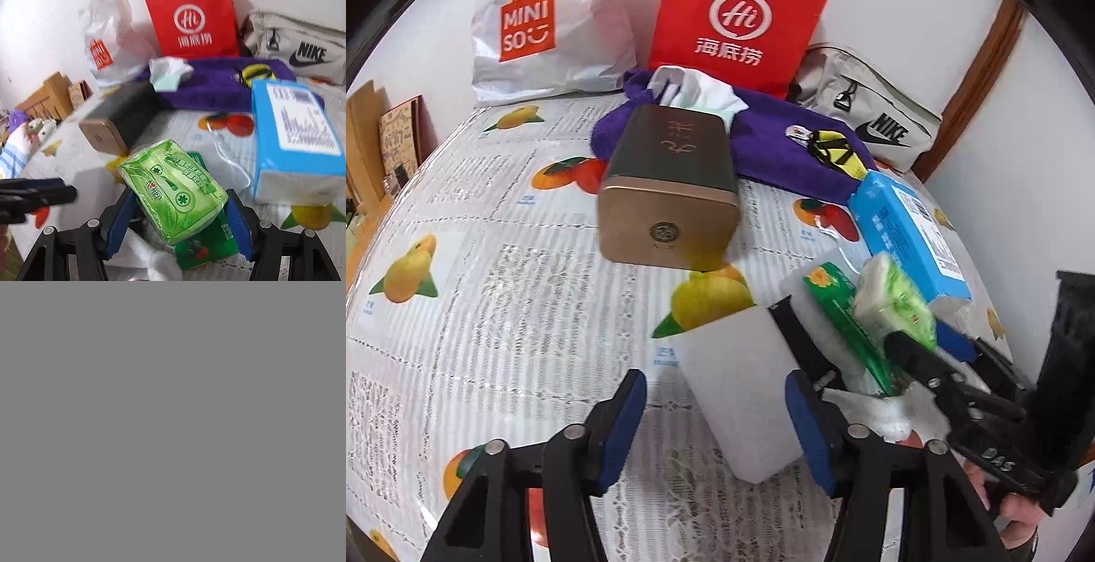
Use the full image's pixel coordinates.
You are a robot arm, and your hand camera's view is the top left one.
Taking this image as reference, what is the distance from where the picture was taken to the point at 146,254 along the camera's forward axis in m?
0.108

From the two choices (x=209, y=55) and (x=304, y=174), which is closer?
(x=304, y=174)

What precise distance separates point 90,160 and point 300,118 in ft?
0.957

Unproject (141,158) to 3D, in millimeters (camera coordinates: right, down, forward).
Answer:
(-25, 14, 125)

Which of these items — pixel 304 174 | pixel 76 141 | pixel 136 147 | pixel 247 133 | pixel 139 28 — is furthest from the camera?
pixel 139 28

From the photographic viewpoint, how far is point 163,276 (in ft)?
0.299

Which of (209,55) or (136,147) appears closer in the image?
(136,147)

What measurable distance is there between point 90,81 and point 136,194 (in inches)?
33.93

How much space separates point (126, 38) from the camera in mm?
390

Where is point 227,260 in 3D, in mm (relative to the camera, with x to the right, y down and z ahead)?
(44, 97, 101)

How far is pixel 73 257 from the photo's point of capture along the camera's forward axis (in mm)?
124

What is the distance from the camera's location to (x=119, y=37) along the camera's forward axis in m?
0.374

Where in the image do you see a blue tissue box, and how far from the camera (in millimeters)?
(298, 139), 104 millimeters

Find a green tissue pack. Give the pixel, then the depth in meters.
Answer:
[176,186], 0.106 meters

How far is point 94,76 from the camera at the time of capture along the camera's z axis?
516mm

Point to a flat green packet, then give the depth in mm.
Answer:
[208,245], 111 mm

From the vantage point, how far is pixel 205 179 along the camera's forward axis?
0.356 ft

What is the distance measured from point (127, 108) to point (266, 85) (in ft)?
0.623

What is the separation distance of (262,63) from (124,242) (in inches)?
17.25

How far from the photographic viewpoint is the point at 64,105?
825 millimetres
